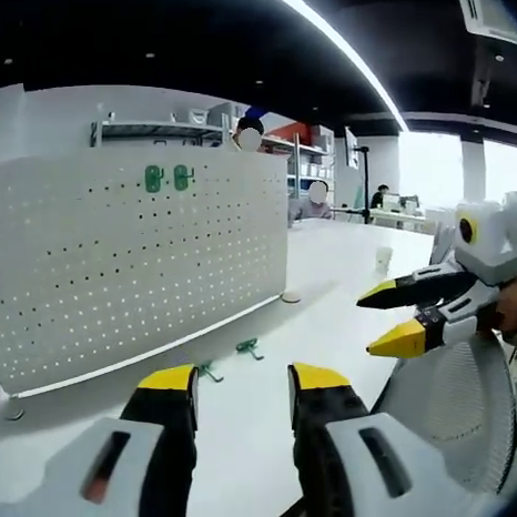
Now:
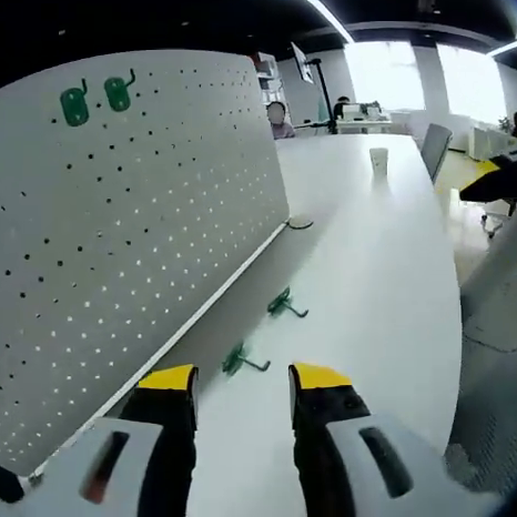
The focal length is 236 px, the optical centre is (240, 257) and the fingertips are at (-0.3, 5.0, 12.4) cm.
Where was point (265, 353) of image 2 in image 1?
[222, 373]
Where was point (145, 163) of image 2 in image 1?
[187, 228]
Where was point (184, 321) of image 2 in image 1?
[169, 341]
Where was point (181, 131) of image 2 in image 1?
[216, 212]
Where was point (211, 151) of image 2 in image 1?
[234, 230]
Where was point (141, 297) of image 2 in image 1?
[144, 315]
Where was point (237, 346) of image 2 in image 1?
[206, 362]
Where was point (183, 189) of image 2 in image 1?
[207, 252]
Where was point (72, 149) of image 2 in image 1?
[145, 206]
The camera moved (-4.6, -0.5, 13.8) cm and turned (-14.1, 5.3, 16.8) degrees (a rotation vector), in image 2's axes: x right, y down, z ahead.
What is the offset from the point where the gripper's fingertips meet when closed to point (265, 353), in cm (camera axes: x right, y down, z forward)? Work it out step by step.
Same point in image 1: (222, 373)
Lens distortion: too large to triangulate
Depth ~ 25.5 cm
Right of the camera ~ 3.0 cm
Down from the camera ~ 11.1 cm
From the fingertips = (right, down, depth) - fingertips = (3.0, 11.1, 25.5) - (-0.3, 5.0, 12.4) = (3.3, 6.1, 13.1) cm
Between the fingers? no
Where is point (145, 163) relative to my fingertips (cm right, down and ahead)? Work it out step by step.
Same point in image 1: (187, 228)
Lens distortion: too large to triangulate
Depth ~ 23.2 cm
Right of the camera ~ -10.5 cm
Down from the camera ~ -10.4 cm
From the fingertips = (right, down, depth) - fingertips = (-10.5, -10.4, 23.2) - (-0.3, 5.0, 12.4) = (-10.2, -15.4, 10.8) cm
Between the fingers? no
